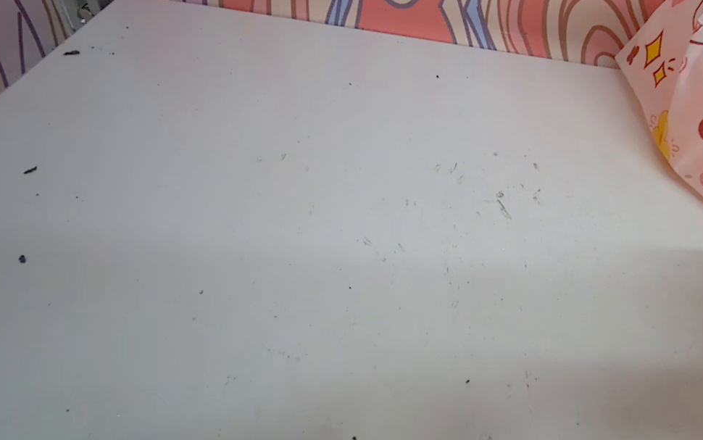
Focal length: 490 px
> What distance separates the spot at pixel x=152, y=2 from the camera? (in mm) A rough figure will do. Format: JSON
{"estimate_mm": 463}
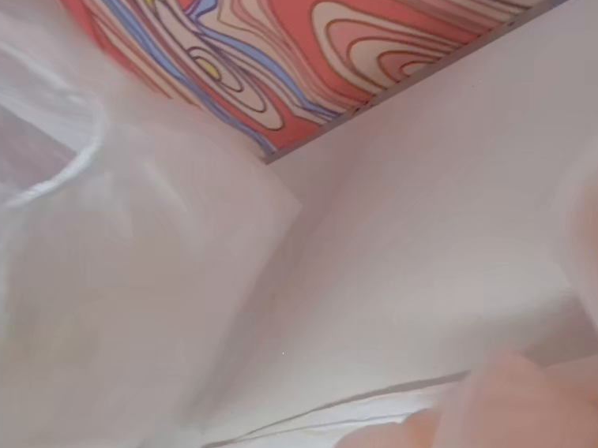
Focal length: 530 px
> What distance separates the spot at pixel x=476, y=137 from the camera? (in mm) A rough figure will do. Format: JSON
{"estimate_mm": 449}
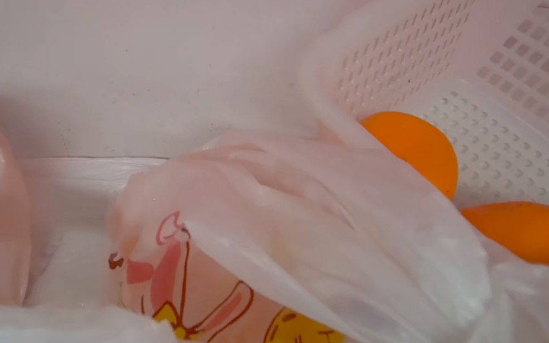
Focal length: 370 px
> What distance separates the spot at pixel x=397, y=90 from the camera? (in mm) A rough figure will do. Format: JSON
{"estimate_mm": 325}
